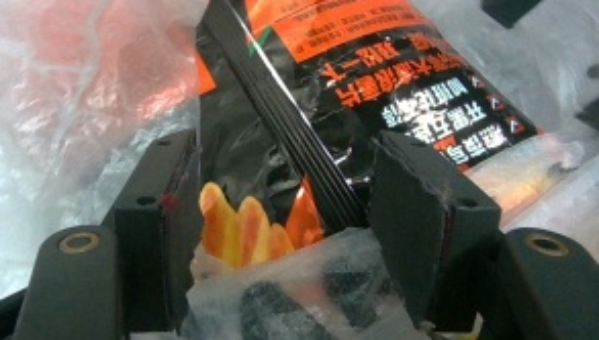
the orange-and-black snack packet near (x=342, y=39) z distance from camera - 0.141 m
the point at (x=483, y=21) z-depth - 0.225 m
the point at (x=279, y=128) camera distance - 0.135 m
the point at (x=279, y=128) ↔ the orange-and-black snack packet near (x=342, y=39) distance - 0.035 m
the point at (x=559, y=144) camera range - 0.124 m
distance from the point at (x=514, y=255) to the point at (x=342, y=236) - 0.041 m
the point at (x=211, y=80) depth - 0.154 m
